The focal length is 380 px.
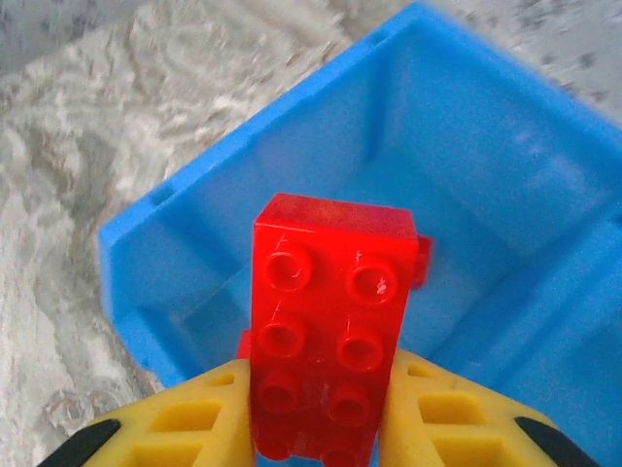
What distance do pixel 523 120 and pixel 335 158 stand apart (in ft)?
0.355

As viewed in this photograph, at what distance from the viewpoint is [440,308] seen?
0.816ft

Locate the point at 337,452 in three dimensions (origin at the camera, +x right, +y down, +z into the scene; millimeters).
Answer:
(6, 49, 85)

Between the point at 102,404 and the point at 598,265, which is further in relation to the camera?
the point at 102,404

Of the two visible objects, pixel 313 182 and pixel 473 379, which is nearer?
pixel 473 379

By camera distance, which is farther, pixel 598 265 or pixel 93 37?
pixel 93 37

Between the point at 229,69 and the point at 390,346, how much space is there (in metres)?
0.332

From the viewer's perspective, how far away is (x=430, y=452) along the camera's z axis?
5.4cm

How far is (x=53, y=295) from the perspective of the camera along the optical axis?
0.895 ft

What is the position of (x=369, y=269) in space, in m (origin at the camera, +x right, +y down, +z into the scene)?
(0.011, 0.007, 0.072)

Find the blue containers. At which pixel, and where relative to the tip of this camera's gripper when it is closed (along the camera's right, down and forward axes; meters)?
(185, 229), offset (-0.064, -0.038, 0.094)

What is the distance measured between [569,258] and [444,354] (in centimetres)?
8.7

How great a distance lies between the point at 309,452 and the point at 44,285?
10.76 inches

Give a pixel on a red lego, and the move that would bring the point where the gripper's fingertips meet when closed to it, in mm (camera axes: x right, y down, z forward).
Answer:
[331,311], offset (3, -20, -18)

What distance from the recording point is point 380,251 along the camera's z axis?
7.1cm

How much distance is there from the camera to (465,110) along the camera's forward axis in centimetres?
21.1

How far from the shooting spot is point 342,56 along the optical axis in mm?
192

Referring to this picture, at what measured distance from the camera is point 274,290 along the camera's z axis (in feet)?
0.249

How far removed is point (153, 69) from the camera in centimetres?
35.1
